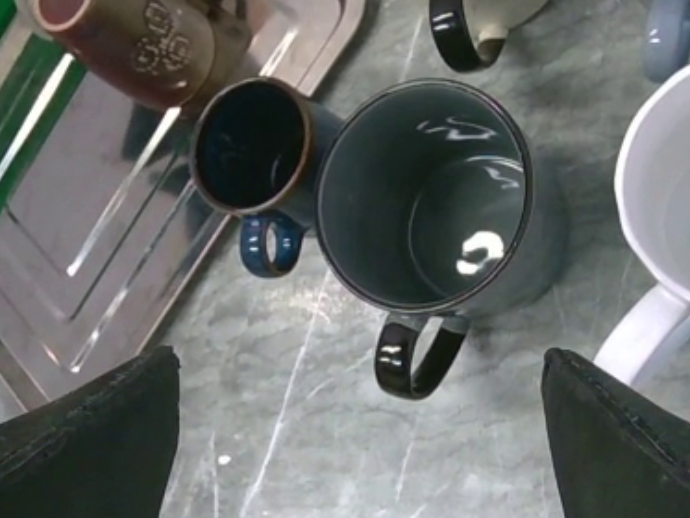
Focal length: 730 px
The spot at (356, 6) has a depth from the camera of 15.6 inches.
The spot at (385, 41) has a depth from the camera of 15.5 inches.
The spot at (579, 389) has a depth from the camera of 4.7 inches.
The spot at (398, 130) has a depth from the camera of 12.2 inches.
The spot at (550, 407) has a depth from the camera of 5.6 inches.
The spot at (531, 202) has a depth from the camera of 10.0 inches.
